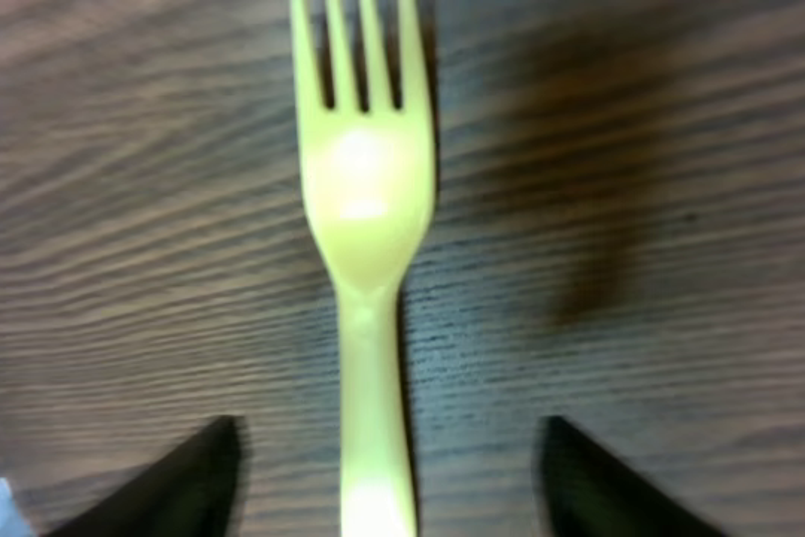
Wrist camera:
| axial distance tip to the yellow fork at (365, 148) | 0.7 inches |
| planar TCP move to the yellow fork at (365, 148) | left by 0.1 inches and up by 2.1 inches |
